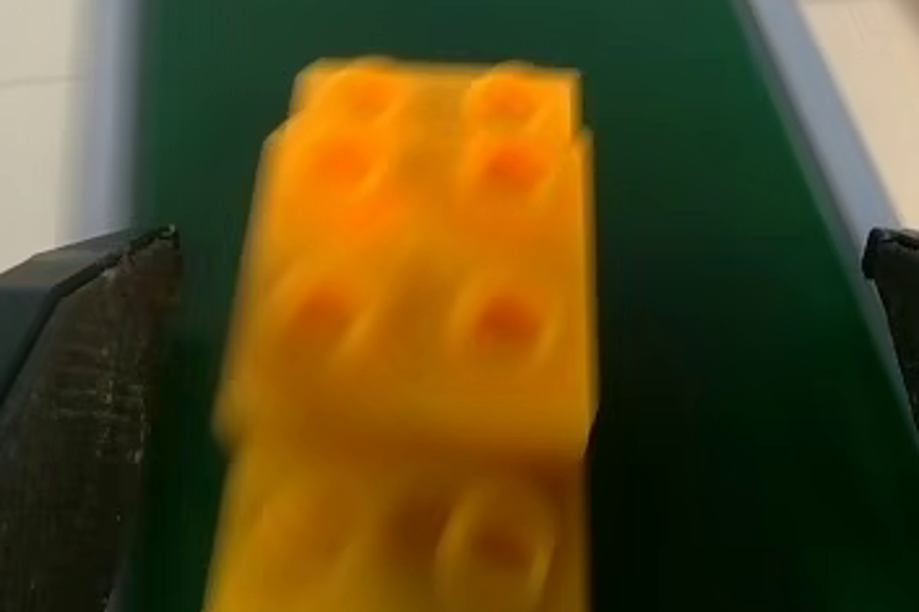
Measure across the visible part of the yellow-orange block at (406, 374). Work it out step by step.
Actual size: about 3.1 cm
Endpoints: (228, 366), (595, 384)
Apparent size = sqrt((595 - 228)^2 + (384 - 366)^2) = 367 px
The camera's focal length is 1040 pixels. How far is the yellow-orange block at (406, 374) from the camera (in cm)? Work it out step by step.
Depth = focal length * actual size / apparent size = 1040 * 3.1 / 367 = 8.8 cm
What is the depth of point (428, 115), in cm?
10.7
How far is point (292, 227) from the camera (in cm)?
10.1
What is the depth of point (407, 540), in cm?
8.4
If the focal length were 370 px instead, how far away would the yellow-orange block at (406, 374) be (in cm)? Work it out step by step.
Depth = focal length * actual size / apparent size = 370 * 3.1 / 367 = 3.1 cm
